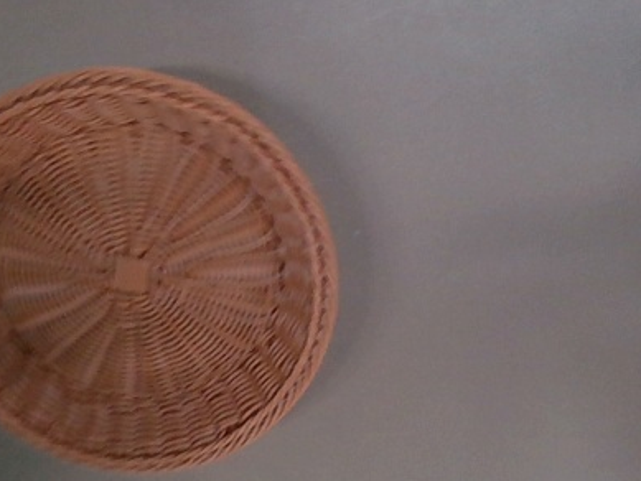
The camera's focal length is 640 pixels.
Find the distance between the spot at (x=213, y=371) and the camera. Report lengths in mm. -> approx. 489 millimetres
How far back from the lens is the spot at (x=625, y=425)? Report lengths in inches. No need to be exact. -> approx. 22 inches
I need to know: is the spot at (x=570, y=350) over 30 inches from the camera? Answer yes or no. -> no
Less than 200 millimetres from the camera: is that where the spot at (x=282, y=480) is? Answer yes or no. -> no
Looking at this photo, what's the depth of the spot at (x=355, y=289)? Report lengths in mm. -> approx. 493 millimetres
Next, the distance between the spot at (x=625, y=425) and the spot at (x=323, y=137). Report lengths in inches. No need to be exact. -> approx. 14 inches
